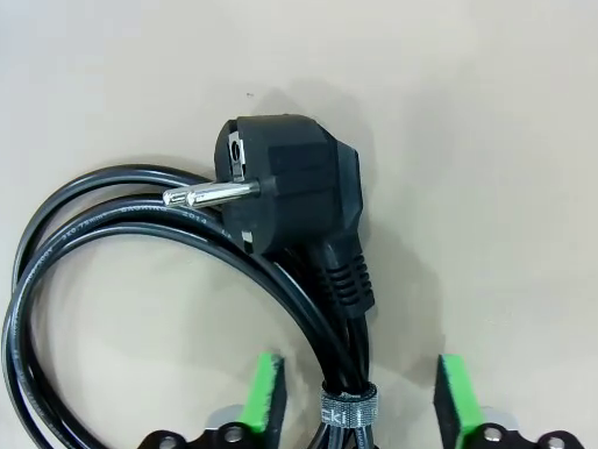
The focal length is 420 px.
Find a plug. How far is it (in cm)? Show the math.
Position in the image: (287, 187)
Edges: (266, 253), (337, 141)
Apparent size = √((337 − 266)² + (253 − 141)²) = 133 px
Real size ≈ 3.5 cm
Depth = focal length × real size / apparent size = 420 × 3.5 / 133 = 11.1 cm
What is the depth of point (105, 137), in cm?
12.5
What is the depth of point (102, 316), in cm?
14.3
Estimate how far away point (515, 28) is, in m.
0.122
